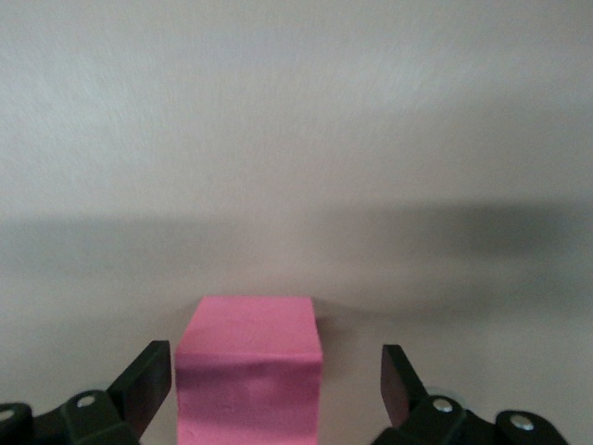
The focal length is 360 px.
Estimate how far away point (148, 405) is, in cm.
12.9
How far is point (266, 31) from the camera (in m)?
0.17
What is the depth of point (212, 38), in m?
0.17
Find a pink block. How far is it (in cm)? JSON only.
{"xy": [248, 372], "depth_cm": 13.9}
